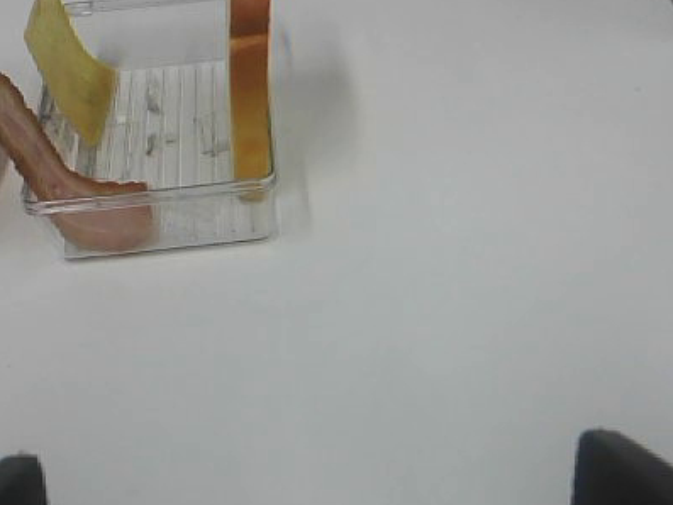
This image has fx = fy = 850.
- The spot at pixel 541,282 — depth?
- 44.0 cm
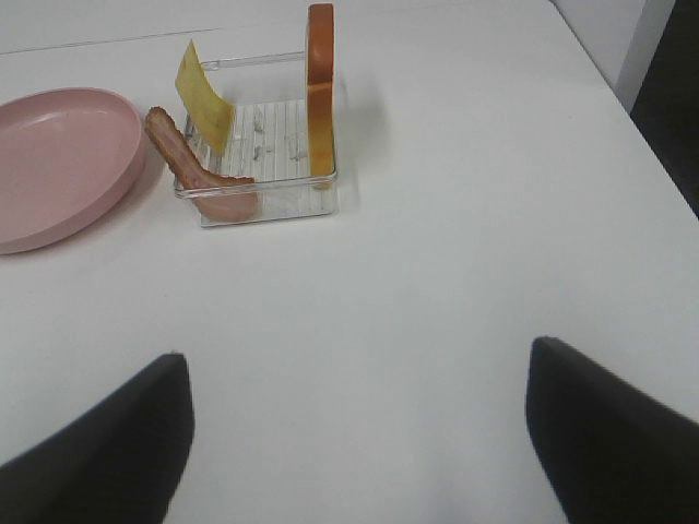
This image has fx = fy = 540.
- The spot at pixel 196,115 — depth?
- 50.0 cm
